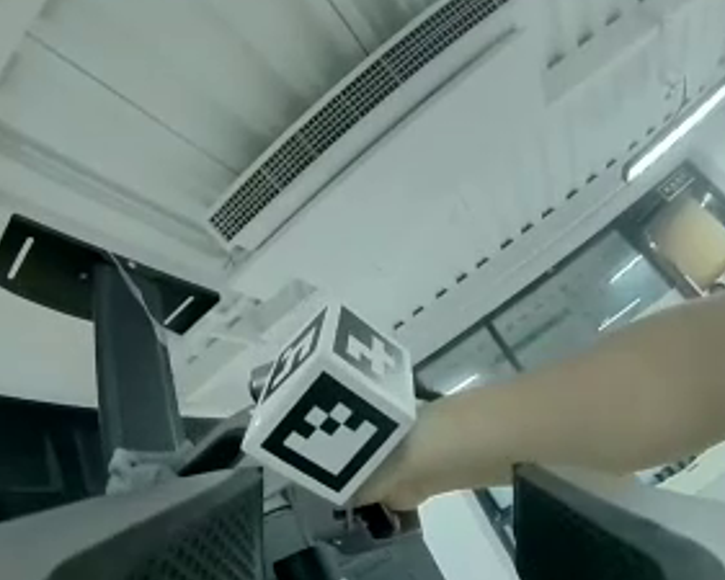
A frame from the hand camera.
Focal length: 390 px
farther one between point x=494, y=555 and point x=463, y=367 ... Point x=463, y=367.
depth of point x=558, y=171 ... 2.806 m.
point x=367, y=519 depth ... 0.233 m.
